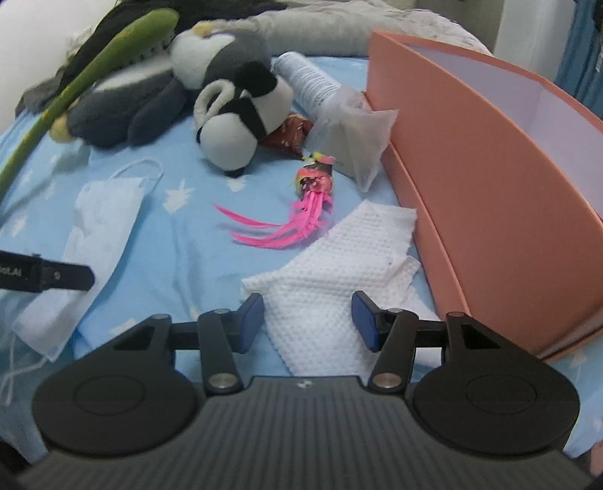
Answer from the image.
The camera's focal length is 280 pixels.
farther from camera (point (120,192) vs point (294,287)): Point (120,192)
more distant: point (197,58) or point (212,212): Point (197,58)
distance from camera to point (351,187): 24.3 cm
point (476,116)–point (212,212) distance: 19.7 cm
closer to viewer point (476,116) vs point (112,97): Point (476,116)
